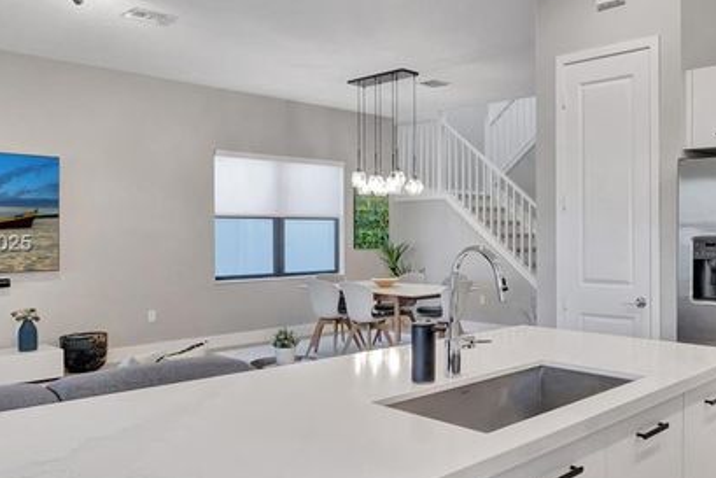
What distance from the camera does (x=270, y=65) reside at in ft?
21.2

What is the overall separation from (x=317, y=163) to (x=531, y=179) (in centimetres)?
276

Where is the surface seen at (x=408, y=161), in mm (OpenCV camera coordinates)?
(725, -1001, 8811)

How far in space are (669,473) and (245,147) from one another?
6.57 meters

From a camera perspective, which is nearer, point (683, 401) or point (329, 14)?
point (683, 401)

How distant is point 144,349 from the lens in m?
6.98

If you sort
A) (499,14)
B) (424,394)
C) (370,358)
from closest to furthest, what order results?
(424,394), (370,358), (499,14)

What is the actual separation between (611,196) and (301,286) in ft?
16.6

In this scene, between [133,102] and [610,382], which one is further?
[133,102]

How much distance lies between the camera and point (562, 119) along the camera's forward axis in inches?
150

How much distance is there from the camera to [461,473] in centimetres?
117

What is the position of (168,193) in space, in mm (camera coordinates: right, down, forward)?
(-1775, -447, 7246)

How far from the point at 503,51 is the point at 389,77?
1.42 m

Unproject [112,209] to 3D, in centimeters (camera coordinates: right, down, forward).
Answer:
(-218, -27, 694)

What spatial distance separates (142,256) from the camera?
7.08m

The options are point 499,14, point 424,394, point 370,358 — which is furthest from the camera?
point 499,14

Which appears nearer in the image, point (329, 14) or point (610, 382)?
point (610, 382)

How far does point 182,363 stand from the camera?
312cm

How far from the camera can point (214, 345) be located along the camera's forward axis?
7453 mm

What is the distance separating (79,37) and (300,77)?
190 cm

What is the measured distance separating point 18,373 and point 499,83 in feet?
16.1

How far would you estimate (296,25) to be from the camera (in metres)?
5.19

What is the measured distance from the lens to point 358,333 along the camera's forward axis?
281 inches
